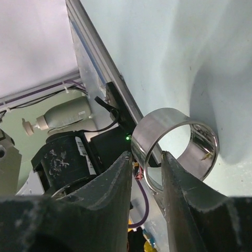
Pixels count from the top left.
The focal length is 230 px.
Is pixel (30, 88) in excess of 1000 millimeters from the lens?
No
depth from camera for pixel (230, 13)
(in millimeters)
The camera is 108 millimeters from pixel (230, 13).
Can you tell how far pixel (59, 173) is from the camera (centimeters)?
That's 30.4 centimeters.
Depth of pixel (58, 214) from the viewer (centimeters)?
It's about 3.4 centimeters away.
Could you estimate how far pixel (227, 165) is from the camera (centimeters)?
I'd estimate 16.3 centimeters.
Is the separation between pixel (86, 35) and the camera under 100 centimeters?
Yes
